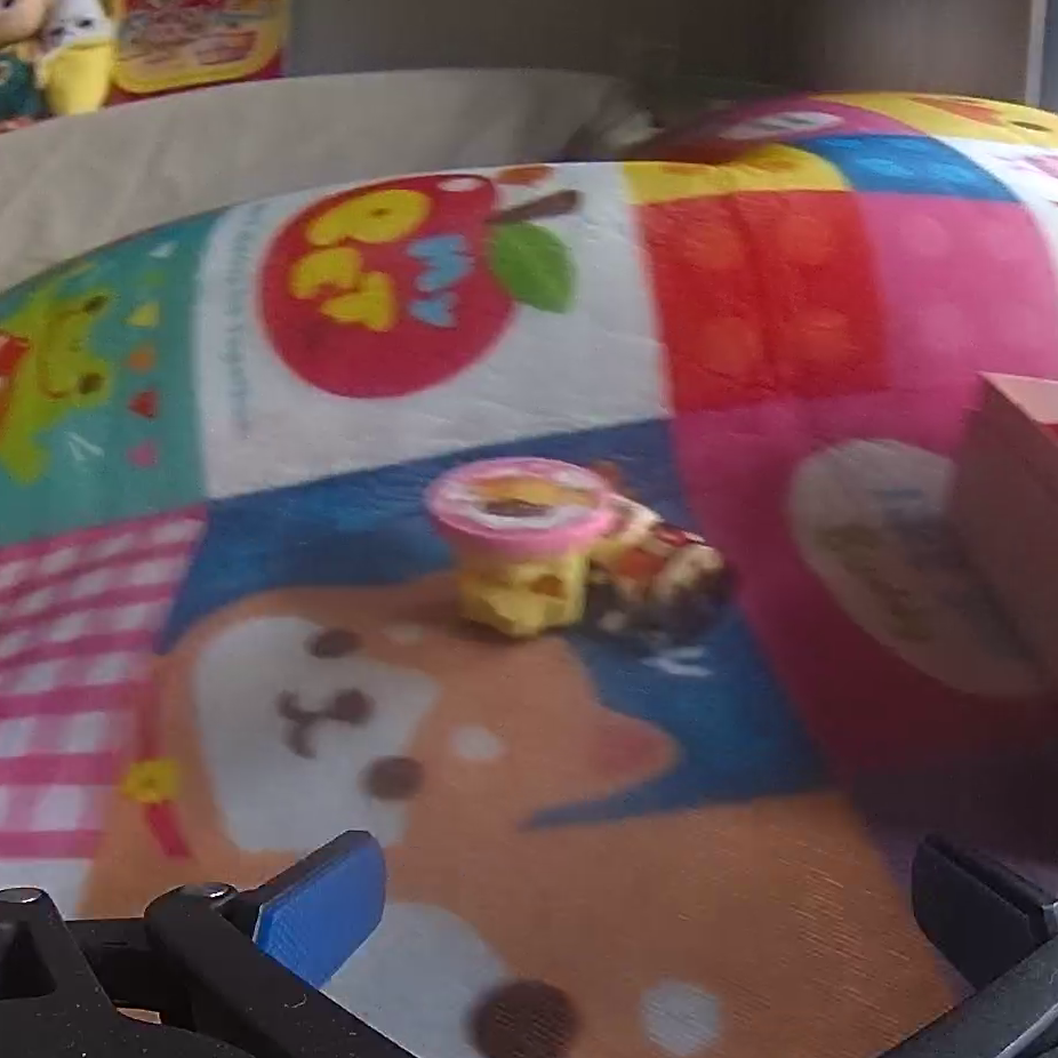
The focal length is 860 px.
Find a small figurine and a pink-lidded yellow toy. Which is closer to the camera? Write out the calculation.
Small figurine: at (80, 41), depth ≈ 72.8 cm
Pink-lidded yellow toy: at (518, 520), depth ≈ 24.5 cm
Compare the depths: 24.5 < 72.8
Closer: pink-lidded yellow toy
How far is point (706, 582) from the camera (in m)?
0.274
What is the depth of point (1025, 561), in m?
0.283
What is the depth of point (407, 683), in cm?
24.9
